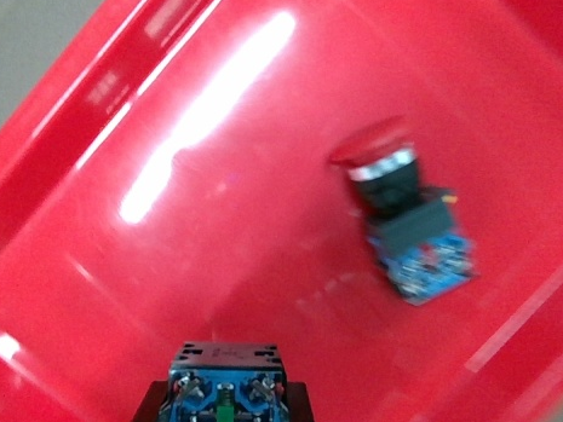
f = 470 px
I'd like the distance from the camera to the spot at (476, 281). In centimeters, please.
24 cm

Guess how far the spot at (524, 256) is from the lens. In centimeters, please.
24 cm

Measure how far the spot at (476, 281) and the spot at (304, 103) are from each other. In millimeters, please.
122 mm

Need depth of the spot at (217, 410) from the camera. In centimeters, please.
13 cm

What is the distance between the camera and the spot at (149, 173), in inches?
9 in

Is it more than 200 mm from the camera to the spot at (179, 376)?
No

